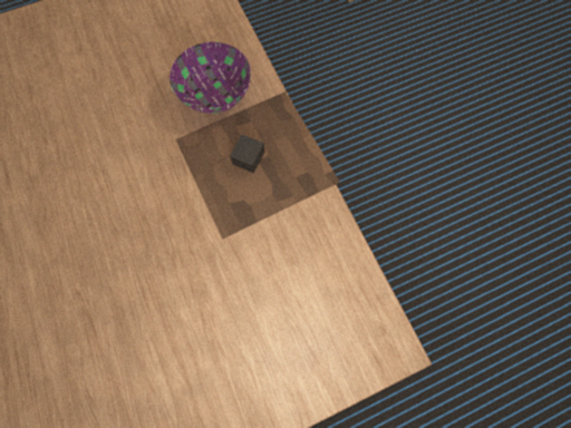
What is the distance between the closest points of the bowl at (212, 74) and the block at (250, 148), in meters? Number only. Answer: 0.072
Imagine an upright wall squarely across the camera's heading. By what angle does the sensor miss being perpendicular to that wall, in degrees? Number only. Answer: 18
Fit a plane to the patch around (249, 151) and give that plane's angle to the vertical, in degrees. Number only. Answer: 90
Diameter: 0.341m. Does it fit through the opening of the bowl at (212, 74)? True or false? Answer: False.
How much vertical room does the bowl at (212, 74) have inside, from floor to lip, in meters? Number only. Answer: 0.074
